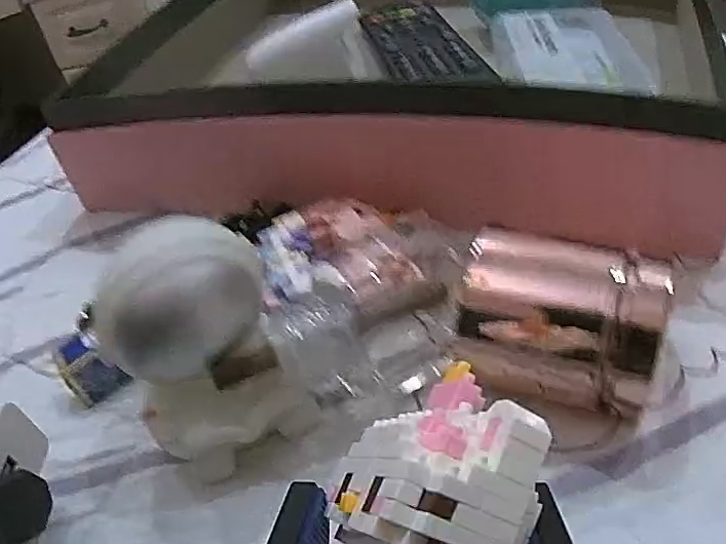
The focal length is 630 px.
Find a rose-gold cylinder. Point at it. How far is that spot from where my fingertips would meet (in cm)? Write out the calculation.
Where the fingertips would meet: at (419, 519), depth ≈ 12.9 cm
Rose-gold cylinder: at (555, 320), depth ≈ 15.1 cm
Ahead = object depth - fingertip depth = 15.1 - 12.9 = 2.2 cm
Right of the fingertips ≈ 3.3 cm
Down from the fingertips ≈ -4.2 cm
Distance = √(ahead² + right² + down²) = √(2.2² + 3.3² + (-4.2)²) = 5.8 cm
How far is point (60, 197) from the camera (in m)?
0.287
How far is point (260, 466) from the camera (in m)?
0.176
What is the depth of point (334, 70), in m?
0.240
